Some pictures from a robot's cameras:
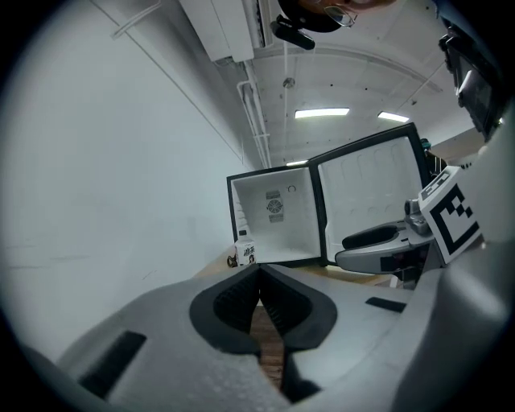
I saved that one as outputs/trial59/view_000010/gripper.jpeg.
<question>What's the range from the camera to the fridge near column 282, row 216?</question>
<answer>74 cm.</answer>
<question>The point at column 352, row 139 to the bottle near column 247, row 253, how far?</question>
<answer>622 cm.</answer>
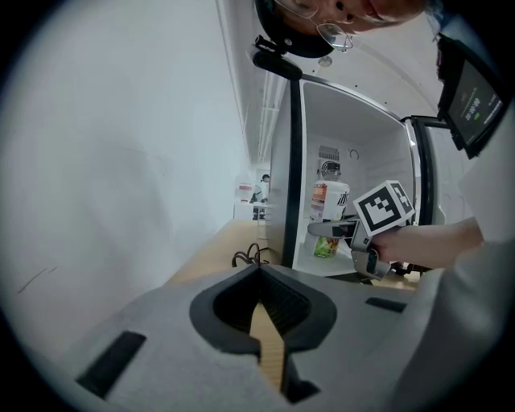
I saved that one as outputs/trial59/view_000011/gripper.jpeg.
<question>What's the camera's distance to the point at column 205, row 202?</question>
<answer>76 cm.</answer>
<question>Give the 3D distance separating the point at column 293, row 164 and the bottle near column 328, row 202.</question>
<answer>12 cm.</answer>
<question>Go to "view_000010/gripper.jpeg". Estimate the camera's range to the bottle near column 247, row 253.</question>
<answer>45 cm.</answer>
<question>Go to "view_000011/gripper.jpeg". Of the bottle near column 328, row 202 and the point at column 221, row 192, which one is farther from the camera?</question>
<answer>The point at column 221, row 192.</answer>
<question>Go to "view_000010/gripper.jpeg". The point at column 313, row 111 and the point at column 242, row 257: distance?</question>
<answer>295 cm.</answer>
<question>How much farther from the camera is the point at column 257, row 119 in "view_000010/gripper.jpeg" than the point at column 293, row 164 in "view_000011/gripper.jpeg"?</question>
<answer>192 cm.</answer>
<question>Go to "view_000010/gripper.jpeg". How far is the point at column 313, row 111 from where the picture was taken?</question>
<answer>202 cm.</answer>
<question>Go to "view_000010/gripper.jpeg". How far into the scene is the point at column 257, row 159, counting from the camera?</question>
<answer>422 cm.</answer>
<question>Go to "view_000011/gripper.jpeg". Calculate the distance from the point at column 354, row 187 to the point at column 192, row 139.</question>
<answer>76 cm.</answer>
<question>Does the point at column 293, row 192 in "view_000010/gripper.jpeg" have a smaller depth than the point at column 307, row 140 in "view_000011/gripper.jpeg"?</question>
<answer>No.</answer>
